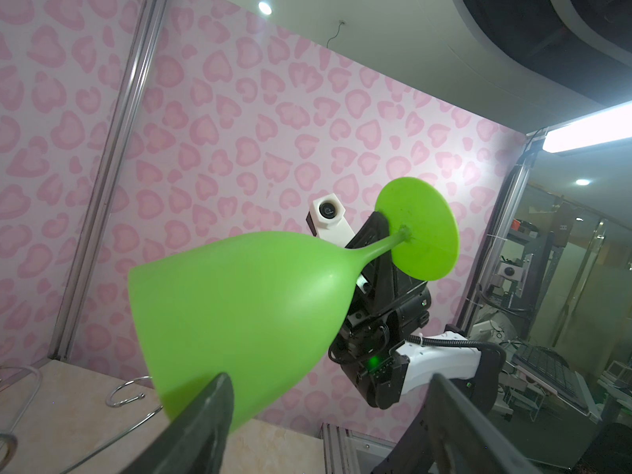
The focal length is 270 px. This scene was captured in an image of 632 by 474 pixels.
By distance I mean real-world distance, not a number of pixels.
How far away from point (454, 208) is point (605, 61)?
2.173 metres

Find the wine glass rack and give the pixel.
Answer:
[130,392]

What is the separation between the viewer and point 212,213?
0.726 metres

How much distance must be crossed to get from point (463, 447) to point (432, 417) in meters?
0.021

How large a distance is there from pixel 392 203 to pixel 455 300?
69.9 centimetres

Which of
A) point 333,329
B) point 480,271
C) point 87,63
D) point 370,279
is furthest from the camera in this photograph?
point 480,271

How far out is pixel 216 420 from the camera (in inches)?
3.25

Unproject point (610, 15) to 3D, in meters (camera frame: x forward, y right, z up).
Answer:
(1.463, 1.705, 1.192)

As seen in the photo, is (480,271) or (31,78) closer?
(31,78)

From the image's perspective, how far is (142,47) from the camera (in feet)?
2.135

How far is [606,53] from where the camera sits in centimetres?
161.5

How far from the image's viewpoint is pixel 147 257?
72.6 centimetres

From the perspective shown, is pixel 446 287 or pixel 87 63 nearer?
pixel 87 63

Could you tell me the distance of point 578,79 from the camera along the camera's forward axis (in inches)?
76.81

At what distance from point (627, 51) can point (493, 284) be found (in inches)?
78.12

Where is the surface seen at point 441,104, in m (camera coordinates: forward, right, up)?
(0.728, 0.352, 0.346)

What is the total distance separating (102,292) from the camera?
0.726 m

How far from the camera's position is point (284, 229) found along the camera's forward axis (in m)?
0.742

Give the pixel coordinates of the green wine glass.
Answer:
(245, 303)
